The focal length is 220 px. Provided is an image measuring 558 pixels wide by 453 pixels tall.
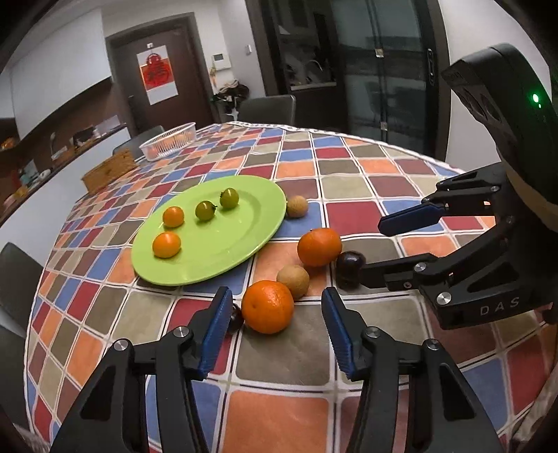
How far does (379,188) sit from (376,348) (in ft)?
0.90

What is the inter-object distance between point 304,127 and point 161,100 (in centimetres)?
159.8

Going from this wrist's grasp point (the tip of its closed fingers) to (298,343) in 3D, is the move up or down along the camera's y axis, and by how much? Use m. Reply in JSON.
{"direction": "down", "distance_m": 0.046}

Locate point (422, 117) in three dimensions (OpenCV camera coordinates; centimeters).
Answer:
(84.1, -69.0, 88.6)

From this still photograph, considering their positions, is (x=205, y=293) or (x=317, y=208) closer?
(x=205, y=293)

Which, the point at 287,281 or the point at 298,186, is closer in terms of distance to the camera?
the point at 287,281

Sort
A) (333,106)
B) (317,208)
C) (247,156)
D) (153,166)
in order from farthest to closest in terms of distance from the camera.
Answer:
(333,106) → (153,166) → (247,156) → (317,208)

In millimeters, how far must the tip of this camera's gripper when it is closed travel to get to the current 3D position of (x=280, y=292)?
19

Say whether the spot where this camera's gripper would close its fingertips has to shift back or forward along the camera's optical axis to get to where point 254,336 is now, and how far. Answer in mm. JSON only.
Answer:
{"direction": "forward", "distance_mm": 27}

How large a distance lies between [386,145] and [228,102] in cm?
195.9

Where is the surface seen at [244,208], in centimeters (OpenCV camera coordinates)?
(-4.4, -3.9, 29.1)

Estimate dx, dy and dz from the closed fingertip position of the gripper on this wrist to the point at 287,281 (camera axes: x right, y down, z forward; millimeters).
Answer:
(9, 1, 37)

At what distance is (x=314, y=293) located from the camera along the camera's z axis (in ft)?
0.58

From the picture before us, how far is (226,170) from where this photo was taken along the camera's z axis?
42.7 centimetres

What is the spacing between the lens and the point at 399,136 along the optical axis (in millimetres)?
1092

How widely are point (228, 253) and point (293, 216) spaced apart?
0.300ft

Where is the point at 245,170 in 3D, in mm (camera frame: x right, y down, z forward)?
(-62, -131, 411)

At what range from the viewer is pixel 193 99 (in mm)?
1921

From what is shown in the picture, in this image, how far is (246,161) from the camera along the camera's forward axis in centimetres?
45.0

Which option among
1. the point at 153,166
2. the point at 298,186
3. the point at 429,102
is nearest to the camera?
the point at 298,186

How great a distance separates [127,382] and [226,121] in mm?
2449

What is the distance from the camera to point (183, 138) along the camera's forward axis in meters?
0.74

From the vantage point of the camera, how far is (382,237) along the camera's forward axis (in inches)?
8.36

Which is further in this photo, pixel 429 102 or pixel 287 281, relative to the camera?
pixel 429 102

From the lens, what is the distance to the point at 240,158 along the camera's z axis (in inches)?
18.62

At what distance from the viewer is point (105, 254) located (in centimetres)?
28.9

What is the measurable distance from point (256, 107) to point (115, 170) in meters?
0.65
